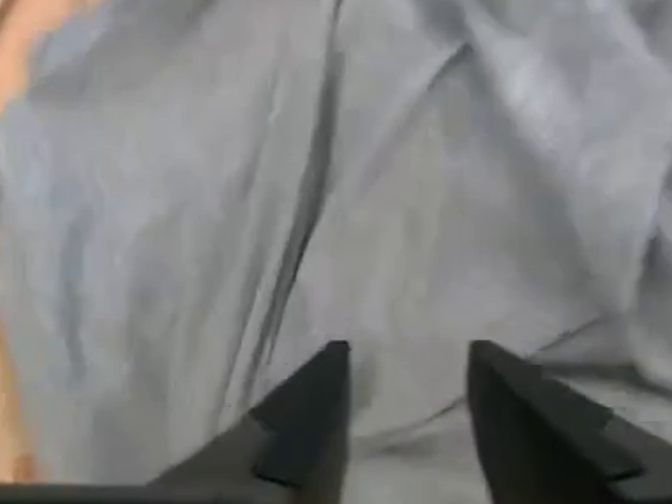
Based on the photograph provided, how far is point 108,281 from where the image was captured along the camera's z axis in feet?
0.94

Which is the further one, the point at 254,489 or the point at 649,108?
the point at 649,108

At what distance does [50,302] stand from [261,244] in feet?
0.40

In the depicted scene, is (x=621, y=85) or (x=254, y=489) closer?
(x=254, y=489)

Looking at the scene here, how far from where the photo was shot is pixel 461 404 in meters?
0.20

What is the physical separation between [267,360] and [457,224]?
0.10m

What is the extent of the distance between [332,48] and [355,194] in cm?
8.1

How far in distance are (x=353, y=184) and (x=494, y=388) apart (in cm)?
17.2

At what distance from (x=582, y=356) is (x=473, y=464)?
5.3cm

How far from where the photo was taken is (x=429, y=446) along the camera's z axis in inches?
7.91

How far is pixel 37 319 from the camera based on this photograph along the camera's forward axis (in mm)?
296

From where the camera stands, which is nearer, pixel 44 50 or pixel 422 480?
pixel 422 480

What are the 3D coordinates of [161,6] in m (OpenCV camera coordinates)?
(-0.100, -0.141, 0.340)

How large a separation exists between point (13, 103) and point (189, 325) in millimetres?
214

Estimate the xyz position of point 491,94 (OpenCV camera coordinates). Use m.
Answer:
(0.066, -0.067, 0.241)

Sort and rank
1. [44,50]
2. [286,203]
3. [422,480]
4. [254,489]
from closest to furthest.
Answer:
[254,489]
[422,480]
[286,203]
[44,50]

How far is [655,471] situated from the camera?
0.06 metres

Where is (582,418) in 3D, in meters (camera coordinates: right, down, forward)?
(0.032, 0.022, 0.071)

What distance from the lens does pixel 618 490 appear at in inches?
2.15

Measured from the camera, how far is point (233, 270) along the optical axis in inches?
10.14

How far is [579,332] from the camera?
0.20 m

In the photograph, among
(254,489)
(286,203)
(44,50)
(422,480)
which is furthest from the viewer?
(44,50)

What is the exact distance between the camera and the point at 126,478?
0.24 meters
